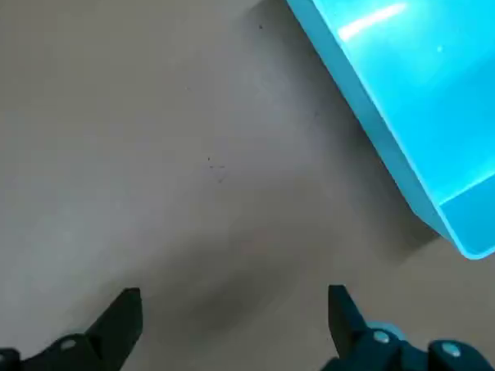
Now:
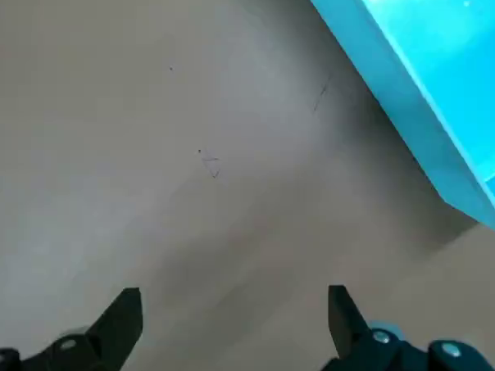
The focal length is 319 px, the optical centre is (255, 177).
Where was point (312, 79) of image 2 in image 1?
[307, 105]
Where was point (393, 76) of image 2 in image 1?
[371, 111]
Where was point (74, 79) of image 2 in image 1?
[104, 92]
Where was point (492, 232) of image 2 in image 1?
[453, 244]
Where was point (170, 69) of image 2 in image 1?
[187, 88]
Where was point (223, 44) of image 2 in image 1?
[233, 71]
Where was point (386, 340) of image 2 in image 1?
on the gripper
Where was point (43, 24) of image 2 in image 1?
[83, 44]
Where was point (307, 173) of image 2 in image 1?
[298, 184]
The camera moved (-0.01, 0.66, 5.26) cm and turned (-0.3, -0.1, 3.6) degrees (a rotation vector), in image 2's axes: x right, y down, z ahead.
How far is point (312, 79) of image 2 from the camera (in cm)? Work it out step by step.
Same point in image 1: (307, 105)
Lens distortion: small
Corrected for the turn = (307, 105) rotated by (0.3, 0.1, -3.6) degrees = (303, 100)
Parallax in y = 100 − 79 = 21 px
Pixels from centre = 100 − 177 = -77 px
Depth = (focal length × move down − pixels from centre × move ahead) / parallax = (319 × 0.66 − (-77) × 5.26) / 21 = (210.54 − (-405.02)) / 21 = 615.56 / 21 = 29.3 cm
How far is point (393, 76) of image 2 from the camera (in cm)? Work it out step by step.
Same point in image 1: (371, 111)
Lens distortion: small
Corrected for the turn = (371, 111) rotated by (0.3, 0.1, -3.6) degrees = (367, 102)
Parallax in x = 367 − 393 = -26 px
Pixels from centre = 367 − 255 = 112 px
Depth = (focal length × move right − pixels from centre × move ahead) / parallax = (319 × (-0.01) − 112 × 5.26) / (-26) = (-3.19 − 589.12) / (-26) = -592.31 / (-26) = 22.8 cm
